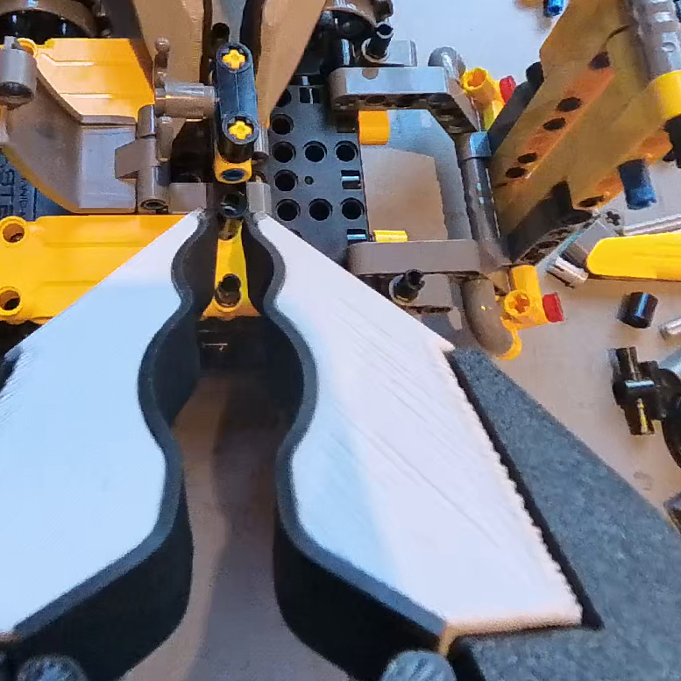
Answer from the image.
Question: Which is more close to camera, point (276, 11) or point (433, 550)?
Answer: Point (433, 550)

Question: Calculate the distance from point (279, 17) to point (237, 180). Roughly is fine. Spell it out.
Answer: Four centimetres

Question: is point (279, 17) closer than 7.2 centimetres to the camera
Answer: No

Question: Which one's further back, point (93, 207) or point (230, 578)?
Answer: Point (230, 578)

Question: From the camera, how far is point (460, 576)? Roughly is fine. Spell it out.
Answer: Seven centimetres

